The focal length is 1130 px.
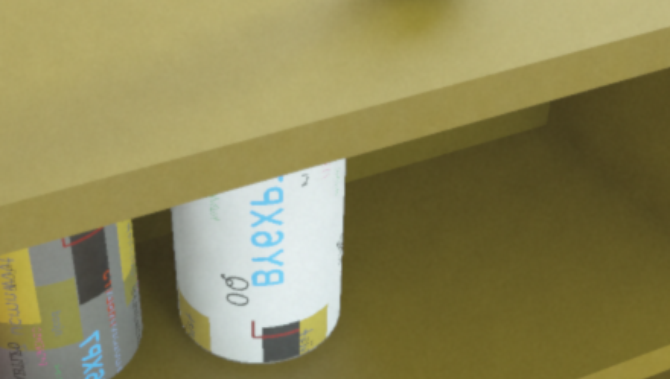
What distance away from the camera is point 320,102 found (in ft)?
1.04

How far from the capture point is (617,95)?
20.87 inches

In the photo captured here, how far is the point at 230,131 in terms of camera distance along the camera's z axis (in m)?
0.30

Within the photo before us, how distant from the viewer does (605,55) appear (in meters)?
0.35

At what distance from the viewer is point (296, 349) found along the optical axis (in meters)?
0.44

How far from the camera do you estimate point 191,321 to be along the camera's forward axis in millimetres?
443

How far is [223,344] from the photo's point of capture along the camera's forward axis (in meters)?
0.44

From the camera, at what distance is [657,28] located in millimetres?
354

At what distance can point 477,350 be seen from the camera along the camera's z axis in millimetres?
456
